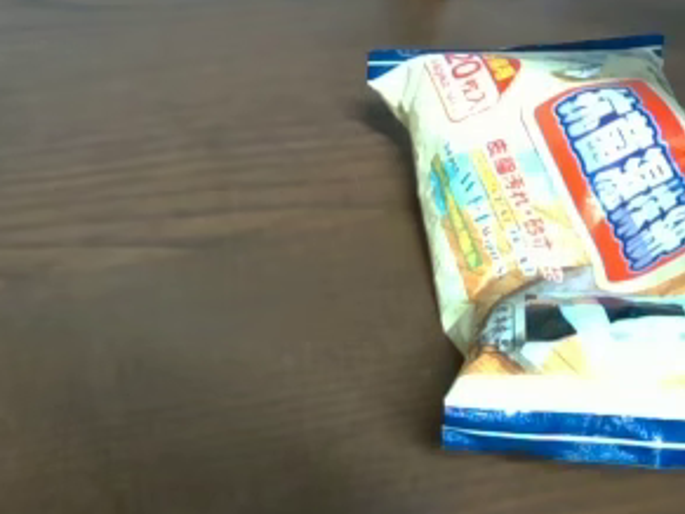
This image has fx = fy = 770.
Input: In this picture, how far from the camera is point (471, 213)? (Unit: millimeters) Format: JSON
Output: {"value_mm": 285}
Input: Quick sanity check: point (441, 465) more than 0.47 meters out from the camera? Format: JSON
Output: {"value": false}
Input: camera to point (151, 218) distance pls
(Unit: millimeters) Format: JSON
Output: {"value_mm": 325}
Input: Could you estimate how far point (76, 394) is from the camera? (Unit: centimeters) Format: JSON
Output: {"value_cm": 25.9}
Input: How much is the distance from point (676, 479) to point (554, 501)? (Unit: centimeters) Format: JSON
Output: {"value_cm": 4.1}
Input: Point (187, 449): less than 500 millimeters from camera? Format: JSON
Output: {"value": true}
